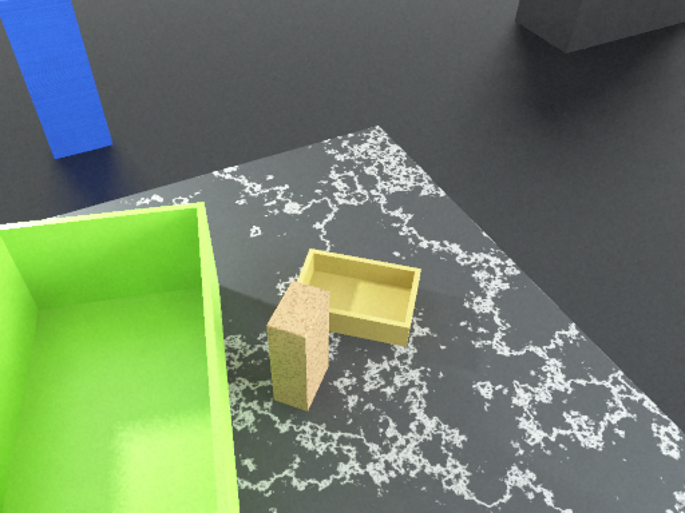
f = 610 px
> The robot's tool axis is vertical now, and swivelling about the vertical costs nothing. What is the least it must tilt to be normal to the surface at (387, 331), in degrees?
90
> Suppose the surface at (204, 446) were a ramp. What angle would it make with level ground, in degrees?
0
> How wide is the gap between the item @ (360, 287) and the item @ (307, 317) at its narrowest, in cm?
4
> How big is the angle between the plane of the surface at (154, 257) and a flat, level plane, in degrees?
90
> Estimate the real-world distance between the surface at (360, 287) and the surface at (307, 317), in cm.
19
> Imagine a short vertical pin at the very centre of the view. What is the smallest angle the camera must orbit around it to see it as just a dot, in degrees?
44
